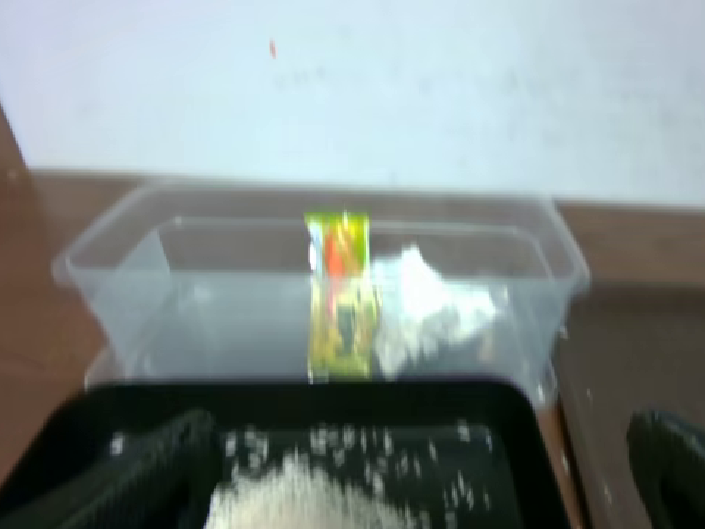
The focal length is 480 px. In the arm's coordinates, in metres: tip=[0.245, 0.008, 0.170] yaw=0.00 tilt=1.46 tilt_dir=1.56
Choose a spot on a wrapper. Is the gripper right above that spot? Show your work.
Wrapper: at (340, 294)
Going straight down, the gripper lands: below the image
Error right in the image ~ -0.041 m
Error up in the image ~ 0.162 m
Image right, in the arm's axes = (cos(yaw), sin(yaw)) = (cos(0.00), sin(0.00)) = (1.000, 0.000)
Image up, in the arm's axes = (-sin(yaw), cos(yaw)) = (0.000, 1.000)
Move = error right * image right + error up * image up = -0.041 * (1.000, 0.000) + 0.162 * (0.000, 1.000) = (-0.041, 0.162) m
Target = tip + move = (0.245, 0.008) + (-0.041, 0.162) = (0.204, 0.170) m
Distance to move = sqrt((-0.041)**2 + 0.162**2) = 0.167 m
Lined up (within 0.02 m)? 0.167 >= 0.02, so no
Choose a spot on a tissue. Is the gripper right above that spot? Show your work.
Tissue: at (426, 318)
Going straight down, the gripper lands: below the image
Error right in the image ~ 0.010 m
Error up in the image ~ 0.165 m
Image right, in the arm's axes = (cos(yaw), sin(yaw)) = (cos(0.00), sin(0.00)) = (1.000, 0.000)
Image up, in the arm's axes = (-sin(yaw), cos(yaw)) = (0.000, 1.000)
Move = error right * image right + error up * image up = 0.010 * (1.000, 0.000) + 0.165 * (0.000, 1.000) = (0.010, 0.165) m
Target = tip + move = (0.245, 0.008) + (0.010, 0.165) = (0.255, 0.173) m
Distance to move = sqrt(0.010**2 + 0.165**2) = 0.165 m
Lined up (within 0.02 m)? 0.165 >= 0.02, so no
